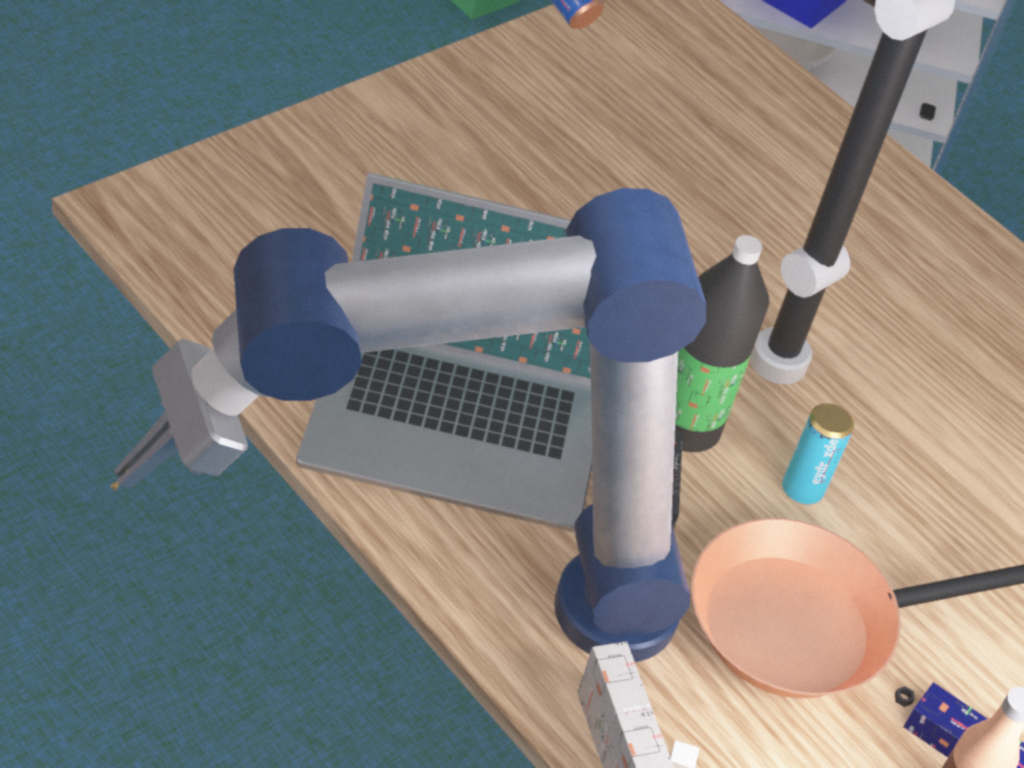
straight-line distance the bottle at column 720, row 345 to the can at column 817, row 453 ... 0.6 feet.
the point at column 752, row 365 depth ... 7.7 feet.
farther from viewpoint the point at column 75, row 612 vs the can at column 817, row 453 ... The point at column 75, row 612.
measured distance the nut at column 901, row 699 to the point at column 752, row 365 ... 1.7 feet.
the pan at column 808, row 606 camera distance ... 6.9 feet.
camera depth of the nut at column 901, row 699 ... 6.6 feet.
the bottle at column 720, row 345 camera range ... 6.9 feet.
